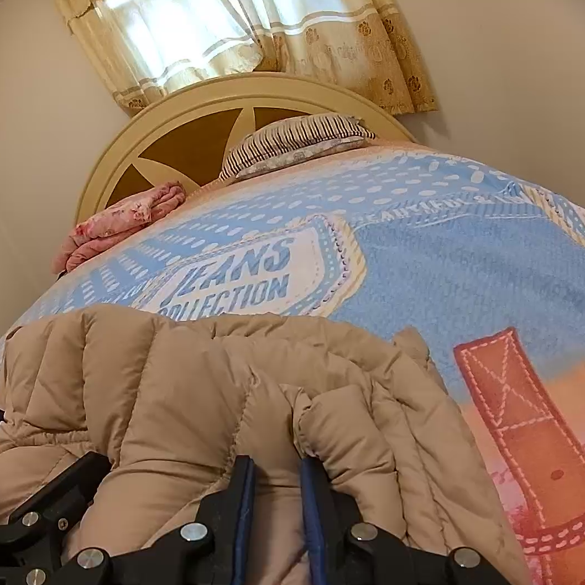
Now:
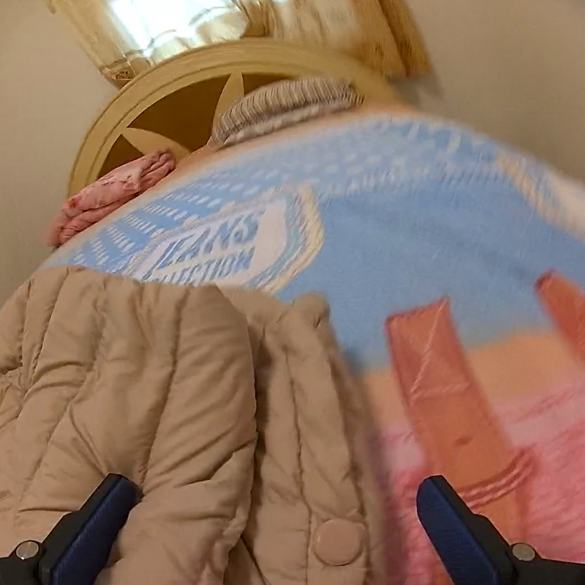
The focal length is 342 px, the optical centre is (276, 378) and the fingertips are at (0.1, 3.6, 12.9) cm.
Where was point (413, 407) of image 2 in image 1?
[503, 442]
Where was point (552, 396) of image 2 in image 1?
out of view
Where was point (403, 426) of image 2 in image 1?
[497, 463]
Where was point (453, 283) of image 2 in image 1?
[515, 311]
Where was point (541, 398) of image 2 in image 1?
out of view
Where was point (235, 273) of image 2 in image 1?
[271, 300]
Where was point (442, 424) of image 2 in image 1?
[534, 459]
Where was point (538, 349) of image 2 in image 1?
out of view
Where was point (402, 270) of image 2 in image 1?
[459, 298]
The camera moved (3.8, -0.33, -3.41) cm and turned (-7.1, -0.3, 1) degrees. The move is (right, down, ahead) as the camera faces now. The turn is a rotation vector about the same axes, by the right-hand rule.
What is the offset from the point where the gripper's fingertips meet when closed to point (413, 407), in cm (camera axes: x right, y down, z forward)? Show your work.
Same point in image 1: (503, 442)
Lens distortion: too large to triangulate
Depth ≈ 17.6 cm
Right of the camera ≈ 7.5 cm
Down from the camera ≈ 1.6 cm
From the fingertips = (right, down, depth) - fingertips = (7.5, 1.6, 17.6) - (0.1, 3.6, 12.9) = (7.4, -2.0, 4.7) cm
Would the fingertips close on that exact spot? no
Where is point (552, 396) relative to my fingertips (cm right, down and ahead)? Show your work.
Same point in image 1: out of view, so can't triangulate
Depth ≈ 13.5 cm
Right of the camera ≈ 14.5 cm
Down from the camera ≈ 0.9 cm
From the fingertips = (right, down, depth) - fingertips = (14.5, 0.9, 13.5) - (0.1, 3.6, 12.9) = (14.4, -2.7, 0.6) cm
Would the fingertips close on that exact spot? no
